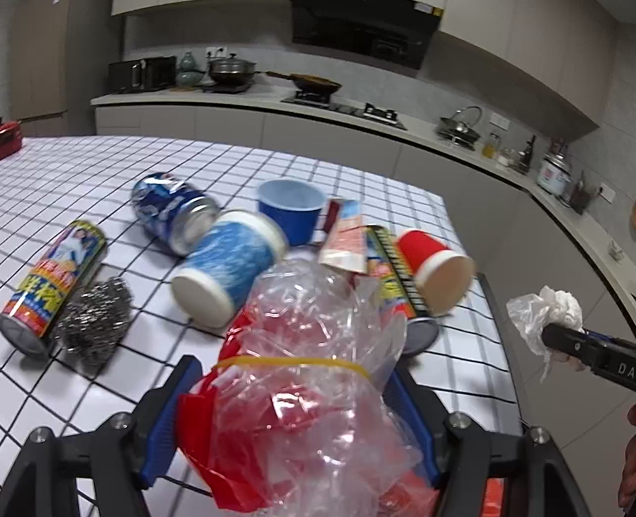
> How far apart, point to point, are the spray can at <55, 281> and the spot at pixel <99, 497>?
21.1 cm.
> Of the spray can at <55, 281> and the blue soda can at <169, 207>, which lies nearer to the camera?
The spray can.
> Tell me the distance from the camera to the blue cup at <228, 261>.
21.7 cm.
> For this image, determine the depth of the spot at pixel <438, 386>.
22.6 cm.
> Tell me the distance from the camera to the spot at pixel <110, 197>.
36.1 cm.
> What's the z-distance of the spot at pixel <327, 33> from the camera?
160.4 cm.
